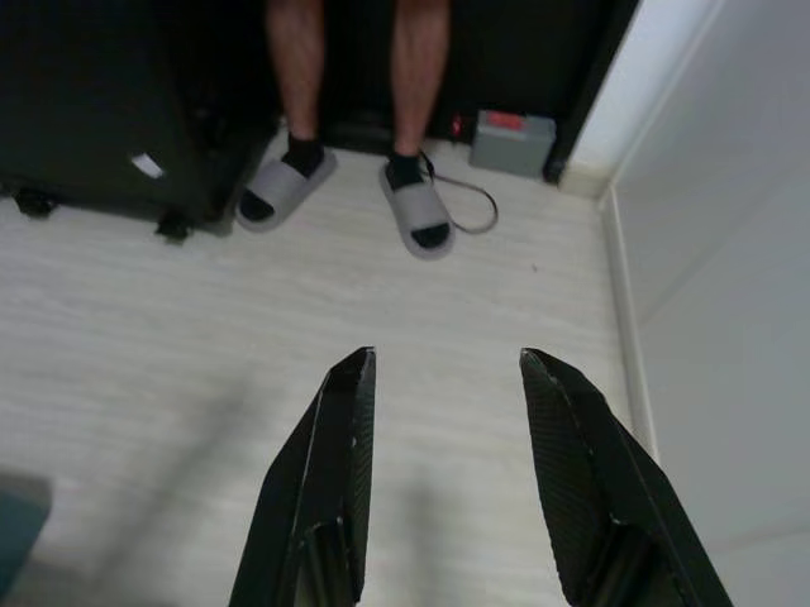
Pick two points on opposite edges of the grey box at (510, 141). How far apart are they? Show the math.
True size ≈ 16.7 cm
Edge pixels: (475, 135), (549, 149)
Size in pixels = √((549 − 475)² + (149 − 135)²) = 75 px
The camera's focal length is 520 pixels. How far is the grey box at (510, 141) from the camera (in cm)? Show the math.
Distance = focal length × true size ÷ size in pixels = 520 × 16.7 ÷ 75 = 115.8 cm
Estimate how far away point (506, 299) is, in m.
1.013
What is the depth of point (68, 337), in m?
0.891
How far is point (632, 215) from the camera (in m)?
1.001
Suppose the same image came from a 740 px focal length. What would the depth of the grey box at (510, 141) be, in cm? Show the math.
Distance = focal length × true size ÷ size in pixels = 740 × 16.7 ÷ 75 = 164.8 cm
